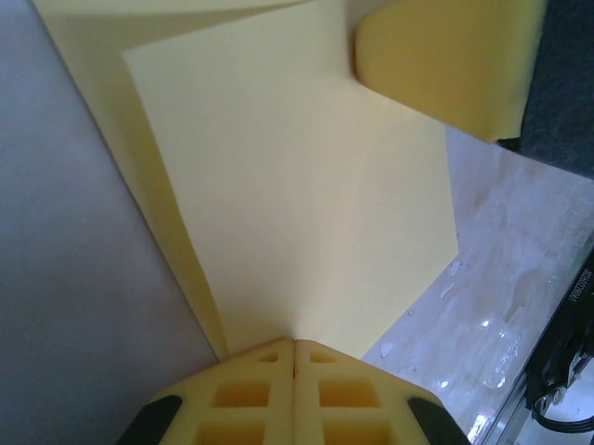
- depth to the spot at pixel (x=294, y=259): 0.09 meters
- depth to the spot at pixel (x=346, y=238): 0.10 meters
- depth to the spot at pixel (x=273, y=31): 0.07 meters
- depth to the spot at pixel (x=589, y=272): 0.31 meters
- depth to the spot at pixel (x=153, y=186): 0.06 meters
- depth to the spot at pixel (x=214, y=36): 0.06 meters
- the spot at pixel (x=372, y=120) depth value: 0.10 meters
- the spot at pixel (x=589, y=272) to the spot at pixel (x=372, y=120) straight line: 0.33 meters
